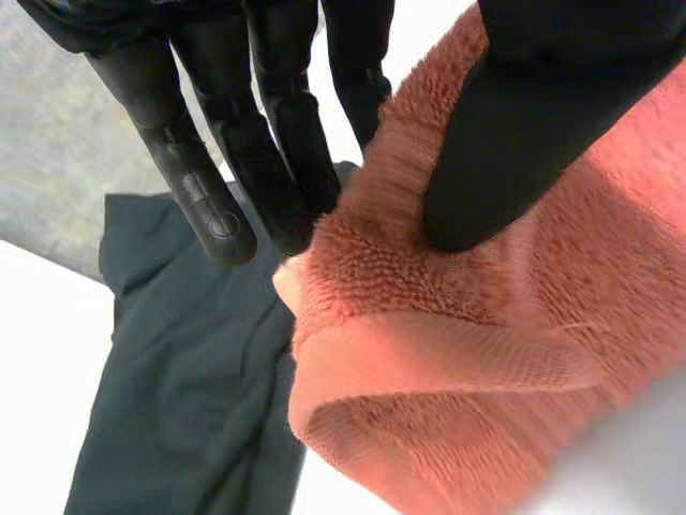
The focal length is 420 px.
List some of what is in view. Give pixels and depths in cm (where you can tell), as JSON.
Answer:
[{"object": "black garment", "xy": [183, 376], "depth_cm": 28.3}, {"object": "towel", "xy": [482, 355]}]

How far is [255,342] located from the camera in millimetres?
282

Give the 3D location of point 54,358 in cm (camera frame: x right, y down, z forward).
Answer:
(-40.5, 13.7, 58.3)

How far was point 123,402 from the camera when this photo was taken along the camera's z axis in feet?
0.90

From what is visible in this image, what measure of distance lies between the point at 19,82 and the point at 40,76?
0.086ft

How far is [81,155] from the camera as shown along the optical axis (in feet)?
2.08

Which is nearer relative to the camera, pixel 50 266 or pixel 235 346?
pixel 235 346

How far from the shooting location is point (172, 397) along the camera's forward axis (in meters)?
0.28

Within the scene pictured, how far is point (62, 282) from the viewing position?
2.144 feet

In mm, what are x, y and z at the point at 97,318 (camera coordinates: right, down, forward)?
(-379, 88, 641)

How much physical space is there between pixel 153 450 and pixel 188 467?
2.7 cm

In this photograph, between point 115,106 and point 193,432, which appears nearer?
point 193,432

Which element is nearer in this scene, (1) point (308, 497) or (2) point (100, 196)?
(1) point (308, 497)

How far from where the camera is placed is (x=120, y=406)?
0.27 metres

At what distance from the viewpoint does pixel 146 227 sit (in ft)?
1.55

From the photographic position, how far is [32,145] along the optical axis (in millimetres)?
606

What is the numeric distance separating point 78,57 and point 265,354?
563mm

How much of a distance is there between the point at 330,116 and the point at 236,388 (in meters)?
0.32
